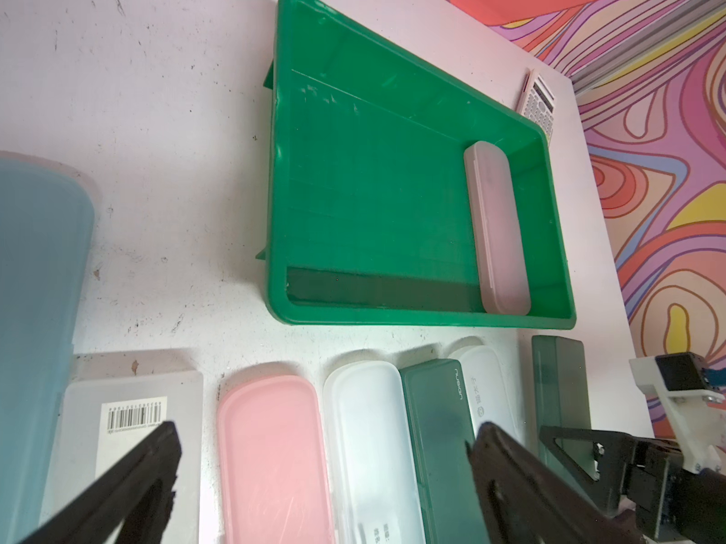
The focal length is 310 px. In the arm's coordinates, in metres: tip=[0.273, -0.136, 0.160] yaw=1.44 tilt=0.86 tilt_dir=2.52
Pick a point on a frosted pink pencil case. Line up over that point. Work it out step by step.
Frosted pink pencil case: pixel (270, 437)
Spot straight below the gripper: (231, 393)
Offset right in the picture ≈ 0.030 m
Offset up in the picture ≈ -0.030 m
Picture right, in the arm's axes = (cos(yaw), sin(yaw)) = (cos(1.44), sin(1.44)) = (0.130, 0.991)
Picture up, in the arm's axes = (-sin(yaw), cos(yaw)) = (-0.991, 0.130)
Move = offset right × picture right + offset up × picture up = 0.030 × (0.130, 0.991) + (-0.030) × (-0.991, 0.130) = (0.034, 0.026) m
Goal = tip + move = (0.273, -0.136) + (0.034, 0.026) = (0.307, -0.110) m
Distance to move = √(0.034² + 0.026²) = 0.043 m
Lined up to begin with (within 0.02 m)? 0.043 ≥ 0.02, so no
